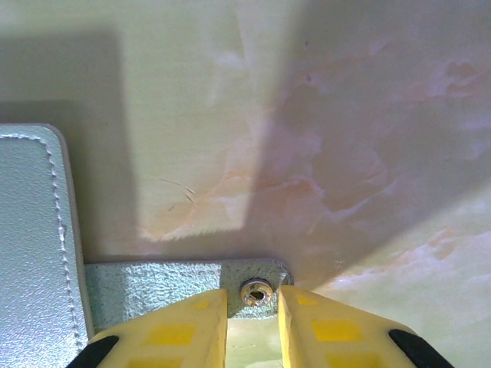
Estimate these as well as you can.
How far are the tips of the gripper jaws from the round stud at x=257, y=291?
Something like 0.4 cm.
